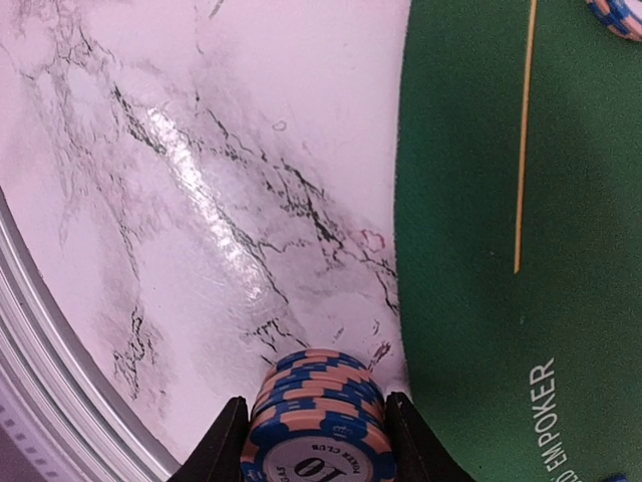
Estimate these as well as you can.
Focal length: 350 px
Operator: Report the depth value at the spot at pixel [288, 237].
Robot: The spot at pixel [288, 237] is at a depth of 9.6 cm.
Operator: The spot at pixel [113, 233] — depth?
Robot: The z-distance from the camera to the spot at pixel [113, 233] is 10.1 cm.
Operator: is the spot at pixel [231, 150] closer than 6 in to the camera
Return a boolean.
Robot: true
